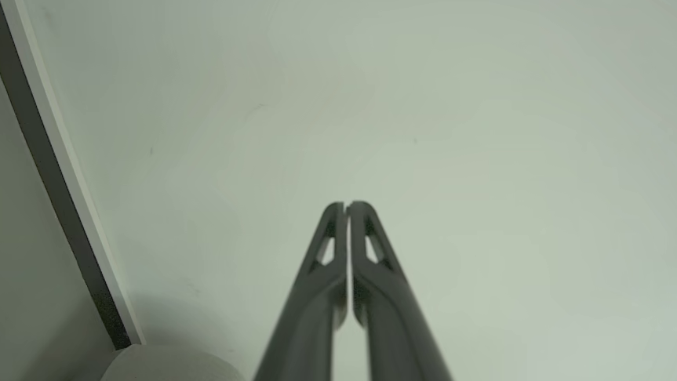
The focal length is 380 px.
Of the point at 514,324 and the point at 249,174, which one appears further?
the point at 514,324

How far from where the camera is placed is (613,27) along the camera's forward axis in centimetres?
50.2

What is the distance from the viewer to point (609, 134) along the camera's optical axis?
1.897 ft

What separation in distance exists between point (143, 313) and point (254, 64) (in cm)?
58.9

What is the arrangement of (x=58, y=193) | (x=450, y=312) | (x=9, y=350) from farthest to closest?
1. (x=450, y=312)
2. (x=58, y=193)
3. (x=9, y=350)

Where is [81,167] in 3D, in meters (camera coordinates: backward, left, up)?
(-0.628, 0.425, 0.039)

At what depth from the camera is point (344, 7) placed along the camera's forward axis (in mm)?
501

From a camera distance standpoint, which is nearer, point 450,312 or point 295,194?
point 295,194

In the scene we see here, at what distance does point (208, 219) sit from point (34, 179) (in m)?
0.29

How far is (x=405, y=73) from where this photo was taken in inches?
21.38

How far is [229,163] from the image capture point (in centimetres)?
61.9

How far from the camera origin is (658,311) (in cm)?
75.3

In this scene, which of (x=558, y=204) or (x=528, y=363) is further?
(x=528, y=363)

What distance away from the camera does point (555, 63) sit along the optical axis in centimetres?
52.9

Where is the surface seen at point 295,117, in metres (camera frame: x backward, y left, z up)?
(-0.578, 0.065, 0.110)

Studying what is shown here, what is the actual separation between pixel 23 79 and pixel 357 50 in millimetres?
492

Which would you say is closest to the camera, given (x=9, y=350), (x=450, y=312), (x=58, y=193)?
(x=9, y=350)

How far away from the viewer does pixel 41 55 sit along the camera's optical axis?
1.754 feet

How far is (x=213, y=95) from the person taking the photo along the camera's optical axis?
56.2 cm

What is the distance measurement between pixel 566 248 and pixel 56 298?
921 mm

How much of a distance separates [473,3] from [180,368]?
2.402 ft

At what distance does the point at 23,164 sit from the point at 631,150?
0.96m

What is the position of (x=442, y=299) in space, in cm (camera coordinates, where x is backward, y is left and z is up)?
(-76.4, -20.8, -21.7)
